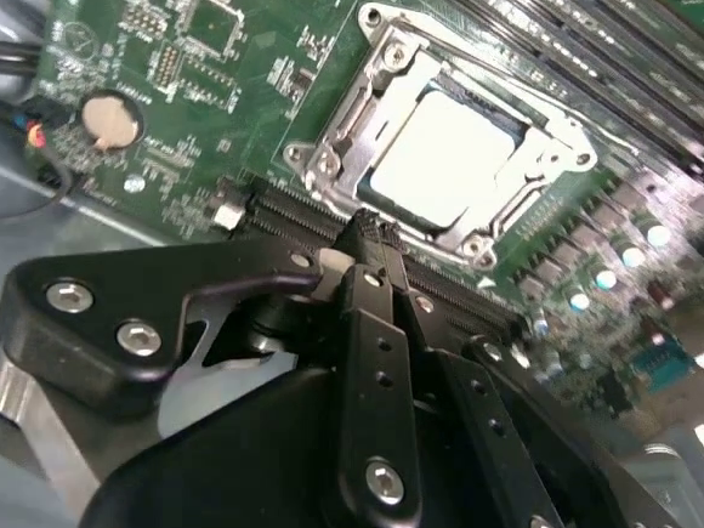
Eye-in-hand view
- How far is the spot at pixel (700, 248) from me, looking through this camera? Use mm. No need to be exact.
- Roughly 204 millimeters
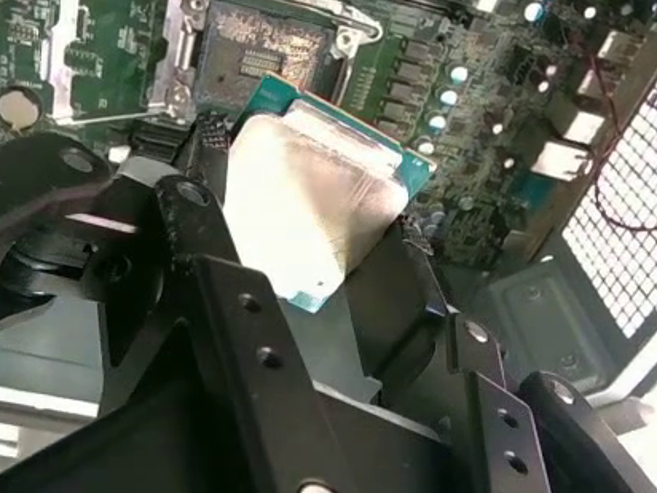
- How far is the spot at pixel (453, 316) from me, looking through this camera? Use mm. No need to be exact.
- Roughly 124 millimeters
